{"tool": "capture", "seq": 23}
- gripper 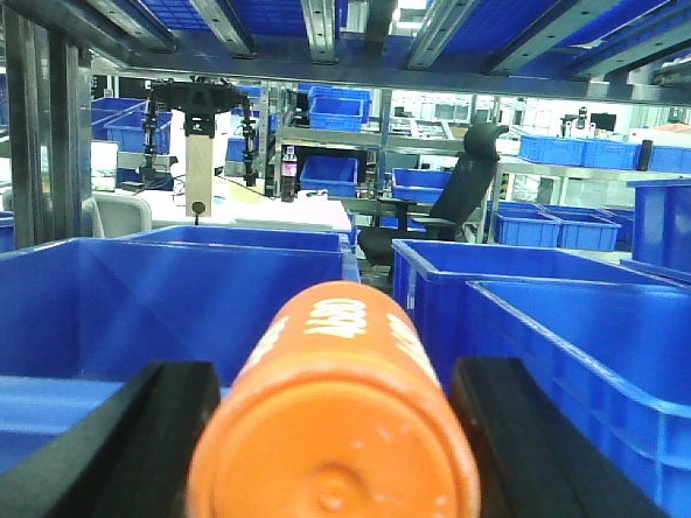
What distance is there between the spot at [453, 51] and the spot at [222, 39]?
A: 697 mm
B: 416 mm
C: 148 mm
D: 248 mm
B
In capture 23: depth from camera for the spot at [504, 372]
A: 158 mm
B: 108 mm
B
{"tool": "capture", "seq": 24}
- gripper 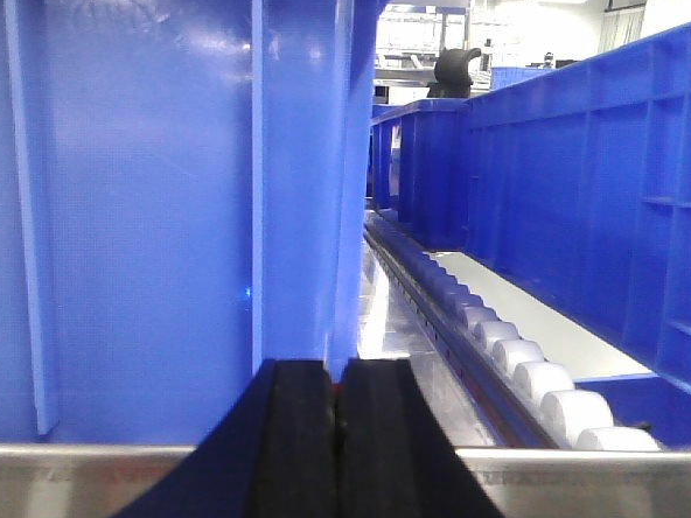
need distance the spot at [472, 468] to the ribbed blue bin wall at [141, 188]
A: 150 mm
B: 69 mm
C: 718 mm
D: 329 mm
A
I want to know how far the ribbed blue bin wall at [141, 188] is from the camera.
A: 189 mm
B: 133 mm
A
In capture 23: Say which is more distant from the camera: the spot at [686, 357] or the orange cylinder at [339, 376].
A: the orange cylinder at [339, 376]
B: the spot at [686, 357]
B
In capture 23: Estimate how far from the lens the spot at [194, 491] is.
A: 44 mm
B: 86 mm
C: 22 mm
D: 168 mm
B
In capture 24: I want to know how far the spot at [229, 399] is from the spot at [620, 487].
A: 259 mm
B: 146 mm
B
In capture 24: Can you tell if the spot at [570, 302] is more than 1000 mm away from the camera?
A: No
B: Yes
A
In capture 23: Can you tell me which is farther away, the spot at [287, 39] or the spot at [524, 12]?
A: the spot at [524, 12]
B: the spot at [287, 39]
B
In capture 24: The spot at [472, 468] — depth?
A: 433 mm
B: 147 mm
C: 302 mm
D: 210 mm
D
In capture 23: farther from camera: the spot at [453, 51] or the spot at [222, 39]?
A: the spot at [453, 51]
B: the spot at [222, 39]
A
